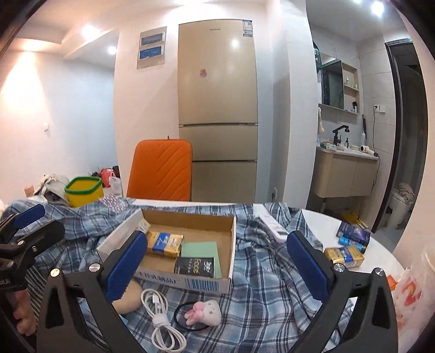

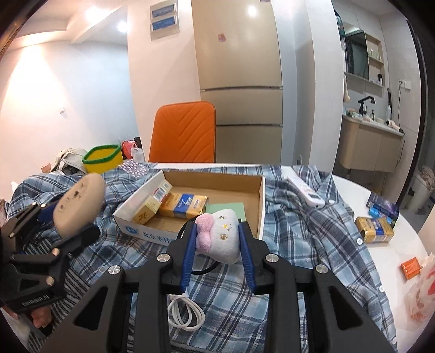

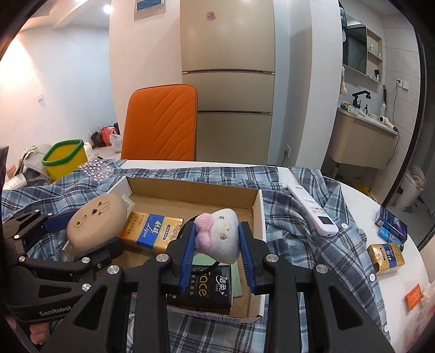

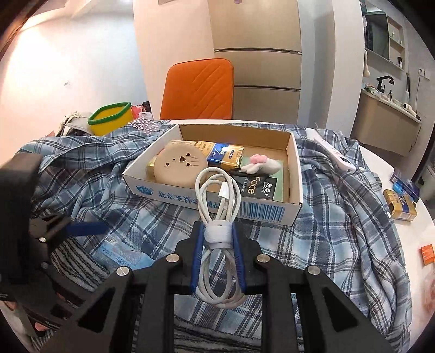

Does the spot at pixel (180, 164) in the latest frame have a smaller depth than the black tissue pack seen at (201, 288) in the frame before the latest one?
No.

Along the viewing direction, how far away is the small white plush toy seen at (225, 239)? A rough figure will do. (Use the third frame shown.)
~11 centimeters.

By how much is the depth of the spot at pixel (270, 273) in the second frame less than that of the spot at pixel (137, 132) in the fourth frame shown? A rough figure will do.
31 centimeters.

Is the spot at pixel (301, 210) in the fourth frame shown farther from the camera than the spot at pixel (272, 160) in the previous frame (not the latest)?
No.

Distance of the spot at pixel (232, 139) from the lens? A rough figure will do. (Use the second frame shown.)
~108 centimeters.

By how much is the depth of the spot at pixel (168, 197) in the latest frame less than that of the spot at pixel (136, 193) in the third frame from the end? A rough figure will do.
9 centimeters.

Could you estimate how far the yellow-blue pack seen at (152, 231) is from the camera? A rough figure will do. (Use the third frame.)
~20 centimeters.

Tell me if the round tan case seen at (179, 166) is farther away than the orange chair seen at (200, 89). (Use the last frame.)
No.

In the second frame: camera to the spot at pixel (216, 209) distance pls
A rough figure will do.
~30 centimeters.

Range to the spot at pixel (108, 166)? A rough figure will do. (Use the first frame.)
~295 centimeters.

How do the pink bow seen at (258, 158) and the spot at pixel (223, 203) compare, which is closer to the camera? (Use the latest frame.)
The spot at pixel (223, 203).

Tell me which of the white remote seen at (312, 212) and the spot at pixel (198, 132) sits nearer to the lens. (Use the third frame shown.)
The white remote seen at (312, 212).

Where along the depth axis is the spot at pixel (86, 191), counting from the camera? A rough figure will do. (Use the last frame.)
~24 centimeters.

